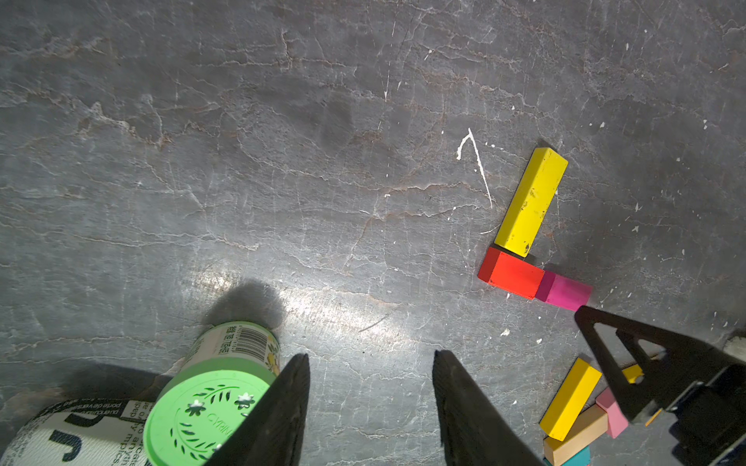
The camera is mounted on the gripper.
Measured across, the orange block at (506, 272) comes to 2.8 centimetres.
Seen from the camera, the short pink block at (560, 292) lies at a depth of 25.3 centimetres.
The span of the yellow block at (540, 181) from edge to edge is 3.1 centimetres.
